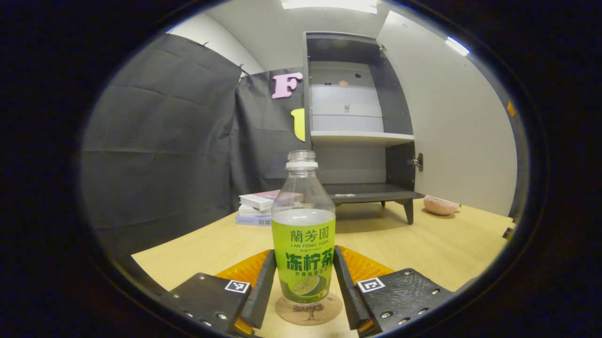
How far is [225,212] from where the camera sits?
37.46 inches

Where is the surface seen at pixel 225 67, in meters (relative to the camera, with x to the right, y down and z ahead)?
(-0.741, -1.146, 1.007)

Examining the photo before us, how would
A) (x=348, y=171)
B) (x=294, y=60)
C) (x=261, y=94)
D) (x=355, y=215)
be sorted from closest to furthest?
(x=355, y=215) < (x=348, y=171) < (x=261, y=94) < (x=294, y=60)

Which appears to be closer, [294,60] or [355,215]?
[355,215]

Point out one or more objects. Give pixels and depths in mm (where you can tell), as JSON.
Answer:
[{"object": "bottle", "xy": [303, 234], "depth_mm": 106}, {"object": "wooden table", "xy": [423, 243]}, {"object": "cabinet", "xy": [357, 122], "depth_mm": 671}, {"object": "round coaster", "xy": [309, 311]}]

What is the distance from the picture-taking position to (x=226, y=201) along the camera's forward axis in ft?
3.189

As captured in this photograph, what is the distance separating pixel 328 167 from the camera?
0.693 metres

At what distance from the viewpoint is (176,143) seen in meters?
0.649

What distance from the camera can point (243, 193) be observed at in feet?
3.497

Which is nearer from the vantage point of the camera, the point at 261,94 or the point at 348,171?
the point at 348,171

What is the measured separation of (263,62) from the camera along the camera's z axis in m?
2.369

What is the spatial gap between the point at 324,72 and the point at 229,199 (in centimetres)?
115.9

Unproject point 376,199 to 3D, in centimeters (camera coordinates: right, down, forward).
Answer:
(22.8, 10.2, 40.4)

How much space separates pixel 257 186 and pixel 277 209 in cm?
98.5

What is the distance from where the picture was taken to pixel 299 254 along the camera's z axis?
4.11 inches

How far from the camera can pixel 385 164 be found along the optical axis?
0.655 metres

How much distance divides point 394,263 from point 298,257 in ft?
0.949

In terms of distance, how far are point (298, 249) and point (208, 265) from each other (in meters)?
0.300
